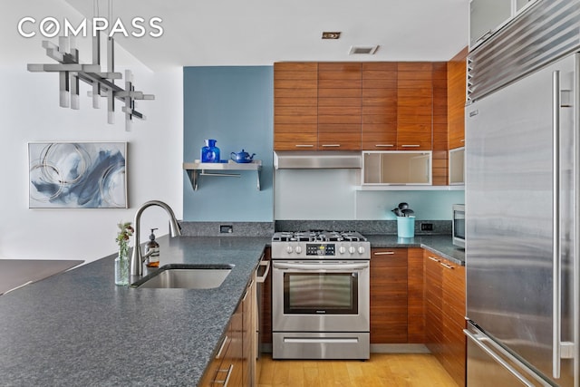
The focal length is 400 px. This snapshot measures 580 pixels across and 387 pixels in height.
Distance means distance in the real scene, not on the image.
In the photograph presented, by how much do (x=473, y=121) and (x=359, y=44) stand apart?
4.53ft

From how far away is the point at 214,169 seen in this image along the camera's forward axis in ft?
11.3

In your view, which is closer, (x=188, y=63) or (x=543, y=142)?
(x=543, y=142)

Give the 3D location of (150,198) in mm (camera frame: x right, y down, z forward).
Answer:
(-1383, 45, 3984)

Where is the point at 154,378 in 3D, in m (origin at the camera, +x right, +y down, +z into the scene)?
(-0.31, 0.43, 0.92)

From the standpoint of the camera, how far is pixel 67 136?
3.99 m

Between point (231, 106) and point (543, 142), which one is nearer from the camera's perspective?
point (543, 142)

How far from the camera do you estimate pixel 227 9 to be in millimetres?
2557

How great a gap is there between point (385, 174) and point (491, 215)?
169cm

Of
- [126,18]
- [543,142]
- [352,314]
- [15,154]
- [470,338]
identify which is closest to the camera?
[543,142]

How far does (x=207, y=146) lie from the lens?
3.59 metres

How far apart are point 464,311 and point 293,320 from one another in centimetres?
131

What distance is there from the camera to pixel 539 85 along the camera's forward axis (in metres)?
1.54

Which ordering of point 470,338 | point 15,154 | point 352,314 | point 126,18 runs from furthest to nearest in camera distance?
point 15,154
point 352,314
point 126,18
point 470,338

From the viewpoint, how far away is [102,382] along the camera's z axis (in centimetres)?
90

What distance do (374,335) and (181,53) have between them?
9.40ft

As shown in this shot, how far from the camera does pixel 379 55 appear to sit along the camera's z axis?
347 centimetres

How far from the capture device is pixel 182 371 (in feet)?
3.16

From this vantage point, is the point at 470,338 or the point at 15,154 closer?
the point at 470,338

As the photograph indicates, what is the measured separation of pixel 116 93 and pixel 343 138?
2086mm

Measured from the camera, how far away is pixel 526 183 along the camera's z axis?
63.9 inches

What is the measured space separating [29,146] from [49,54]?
3031 millimetres

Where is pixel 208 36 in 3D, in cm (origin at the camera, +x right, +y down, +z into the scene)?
(-61, -118, 302)
